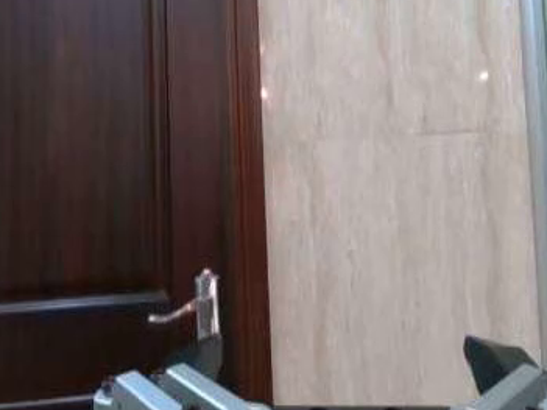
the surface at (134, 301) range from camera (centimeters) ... 101.6
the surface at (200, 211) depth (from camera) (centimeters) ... 102.3
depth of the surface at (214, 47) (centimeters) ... 103.4
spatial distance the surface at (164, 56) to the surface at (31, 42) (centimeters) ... 25.8
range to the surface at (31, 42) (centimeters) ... 103.4
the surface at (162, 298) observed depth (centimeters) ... 101.4
